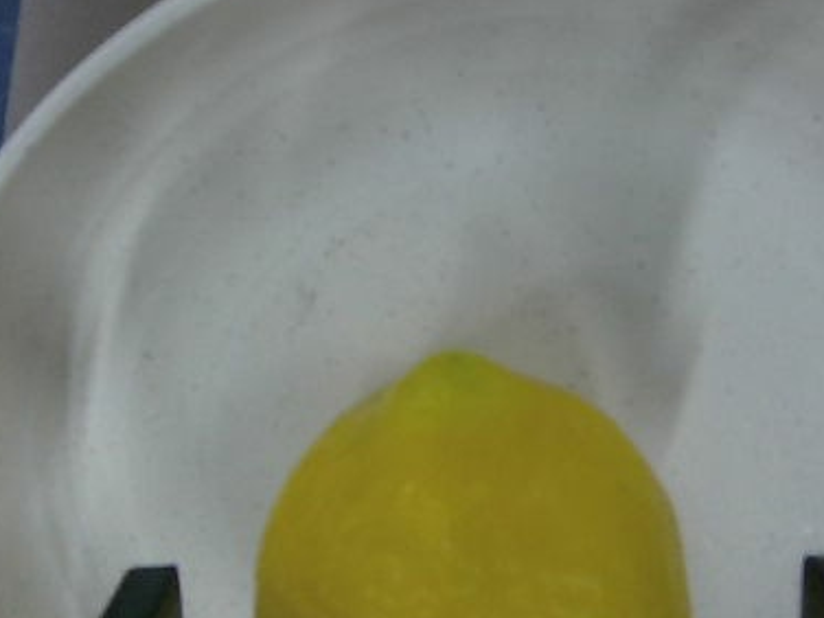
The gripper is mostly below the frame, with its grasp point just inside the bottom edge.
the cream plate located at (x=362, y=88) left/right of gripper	left
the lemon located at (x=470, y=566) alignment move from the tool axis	1 cm to the left and 2 cm up
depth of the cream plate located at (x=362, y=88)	15 cm
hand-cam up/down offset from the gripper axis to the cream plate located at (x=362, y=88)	8 cm up
